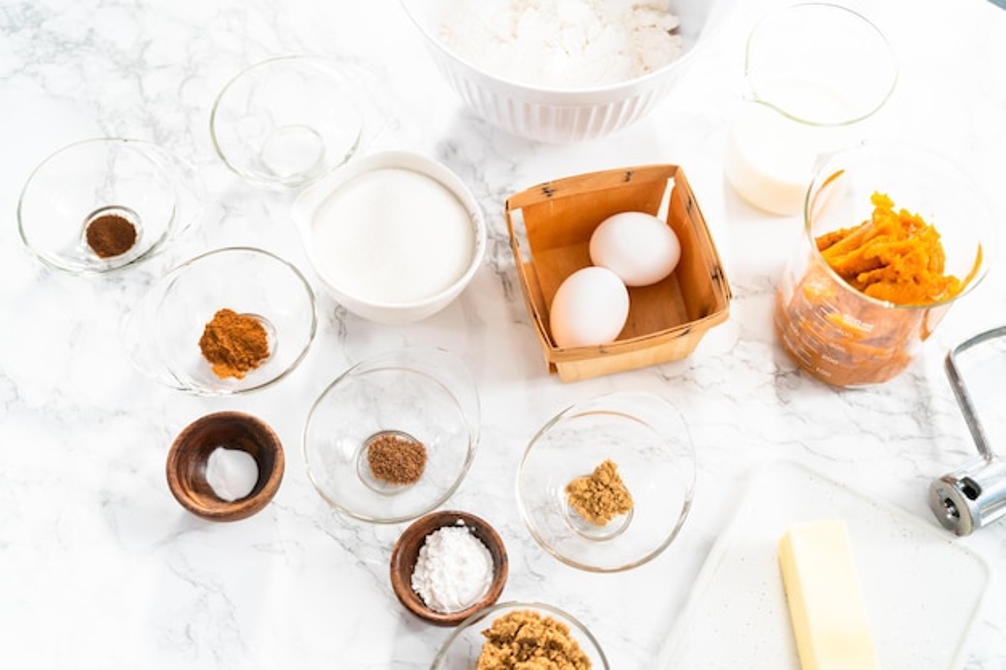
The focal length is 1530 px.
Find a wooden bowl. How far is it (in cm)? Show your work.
Position in the image: (200, 453)
Endpoints: (167, 484), (280, 442)
Size in pixels = √((280 - 167)² + (484 - 442)²) = 121 px
Physical size ≈ 6.8 cm
Distance = focal length × physical size / size in pixels = 1530 × 6.8 / 121 = 86.0 cm
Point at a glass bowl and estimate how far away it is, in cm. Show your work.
Position in the image: (198, 306)
Endpoints: (126, 344), (314, 294)
Size in pixels = √((314 - 126)² + (344 - 294)²) = 195 px
Physical size ≈ 11.7 cm
Distance = focal length × physical size / size in pixels = 1530 × 11.7 / 195 = 91.8 cm
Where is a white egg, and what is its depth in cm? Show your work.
Position in the image: (635, 248)
Endpoints: (590, 236), (680, 257)
Size in pixels = √((680 - 590)² + (257 - 236)²) = 92 px
Physical size ≈ 5.4 cm
Distance = focal length × physical size / size in pixels = 1530 × 5.4 / 92 = 89.8 cm
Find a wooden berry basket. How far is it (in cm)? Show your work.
Position in the image: (651, 307)
Endpoints: (526, 190), (703, 335)
Size in pixels = √((703 - 526)² + (335 - 190)²) = 229 px
Physical size ≈ 13.5 cm
Distance = focal length × physical size / size in pixels = 1530 × 13.5 / 229 = 90.2 cm
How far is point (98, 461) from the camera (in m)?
0.898
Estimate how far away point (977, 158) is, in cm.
95.1
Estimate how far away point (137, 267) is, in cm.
94.0
